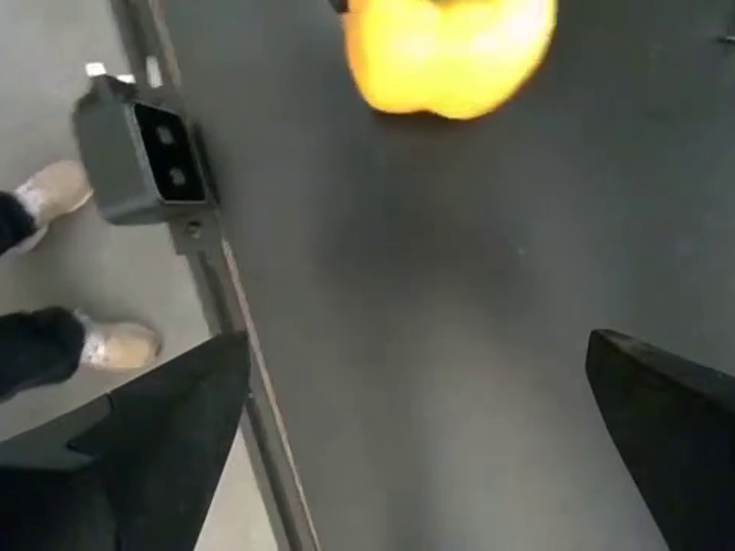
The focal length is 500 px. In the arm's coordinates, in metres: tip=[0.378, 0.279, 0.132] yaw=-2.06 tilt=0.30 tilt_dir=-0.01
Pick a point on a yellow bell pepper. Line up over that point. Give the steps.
Yellow bell pepper: pixel (444, 54)
Spot straight below the gripper: (446, 289)
Error right in the picture ≈ 0.000 m
Error up in the picture ≈ 0.087 m
Picture right, in the arm's axes = (cos(yaw), sin(yaw)) = (cos(-2.06), sin(-2.06)) = (-0.470, -0.883)
Picture up, in the arm's axes = (-sin(yaw), cos(yaw)) = (0.883, -0.470)
Move = error right · picture right + error up · picture up = 0.000 · (-0.470, -0.883) + 0.087 · (0.883, -0.470) = (0.077, -0.041) m
New position = tip + move = (0.378, 0.279) + (0.077, -0.041) = (0.455, 0.238) m
Distance to move = √(0.077² + (-0.041)²) = 0.087 m
Already lined up (within 0.02 m)? 0.087 ≥ 0.02, so no
